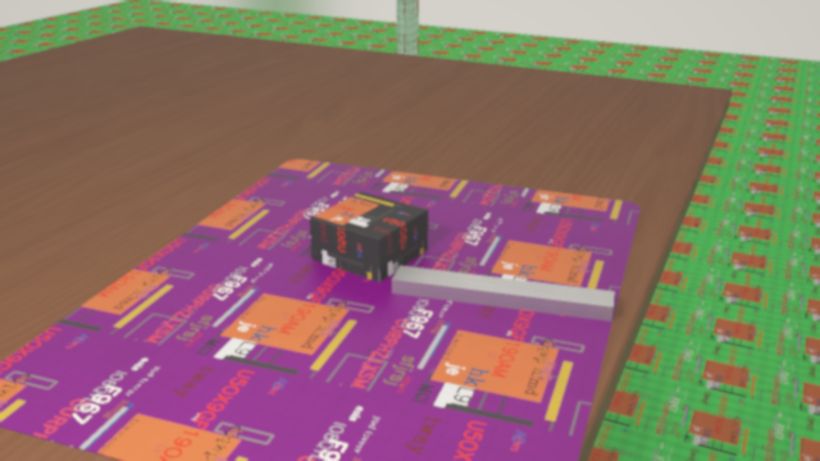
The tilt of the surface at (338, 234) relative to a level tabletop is 89°.
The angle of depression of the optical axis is 25°.
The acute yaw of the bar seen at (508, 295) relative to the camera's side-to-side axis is 15°.
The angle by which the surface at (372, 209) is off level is 0°.
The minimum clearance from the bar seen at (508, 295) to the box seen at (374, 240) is 1 centimeter.
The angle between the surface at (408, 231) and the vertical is 1°.
